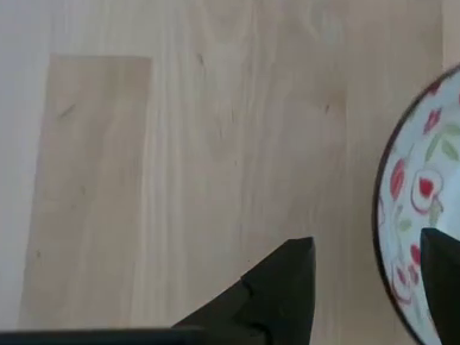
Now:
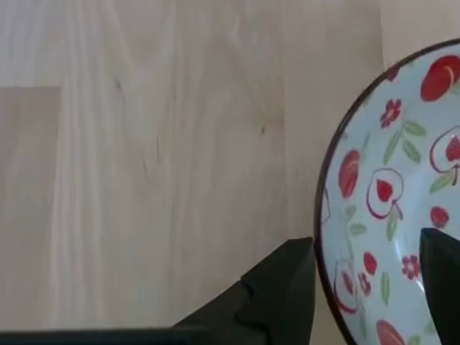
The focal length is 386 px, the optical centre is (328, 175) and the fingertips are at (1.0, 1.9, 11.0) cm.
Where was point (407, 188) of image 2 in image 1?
[446, 183]
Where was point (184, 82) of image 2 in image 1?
[259, 59]
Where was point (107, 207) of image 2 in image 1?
[187, 170]
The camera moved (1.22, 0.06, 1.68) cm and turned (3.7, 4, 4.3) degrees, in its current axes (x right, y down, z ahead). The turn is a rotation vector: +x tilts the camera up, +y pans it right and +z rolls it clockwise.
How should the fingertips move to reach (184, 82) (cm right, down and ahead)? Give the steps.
Match in image 1: (259, 59)
Lens distortion: small
Corrected for the turn = (259, 59) rotated by (-3.7, -4, -4.3) degrees = (225, 91)
Shift in x = 225 - 184 = 41 px
Pixels from centre = 225 - 328 = -103 px
Depth = (focal length * move right - pixels from centre * move ahead) / shift = (386 * 1.22 - (-103) * 1.68) / 41 = (470.92 - (-173.04)) / 41 = 643.96 / 41 = 15.7 cm
Right of the camera = (x - centre x) * depth / focal length = (184 - 328) * 15.7 / 386 = -5.9 cm
Down from the camera = (y - centre y) * depth / focal length = (82 - 175) * 15.7 / 386 = -3.8 cm
Offset = (right, down, depth) - fingertips = (-5.9, -3.8, 15.7) - (1.0, 1.9, 11.0) = (-6.9, -5.7, 4.7) cm
Would the fingertips close on that exact spot? no
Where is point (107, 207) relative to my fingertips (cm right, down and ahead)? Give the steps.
Match in image 1: (187, 170)
Lens distortion: small
Corrected for the turn = (187, 170) rotated by (-3.7, -4, -4.3) degrees = (156, 207)
Shift in x = 156 - 107 = 49 px
Pixels from centre = 156 - 328 = -172 px
Depth = (focal length * move right - pixels from centre * move ahead) / shift = (386 * 1.22 - (-172) * 1.68) / 49 = (470.92 - (-288.96)) / 49 = 759.88 / 49 = 15.5 cm
Right of the camera = (x - centre x) * depth / focal length = (107 - 328) * 15.5 / 386 = -8.9 cm
Down from the camera = (y - centre y) * depth / focal length = (207 - 175) * 15.5 / 386 = 1.3 cm
Offset = (right, down, depth) - fingertips = (-8.9, 1.3, 15.5) - (1.0, 1.9, 11.0) = (-9.9, -0.6, 4.5) cm
Would the fingertips close on that exact spot? no
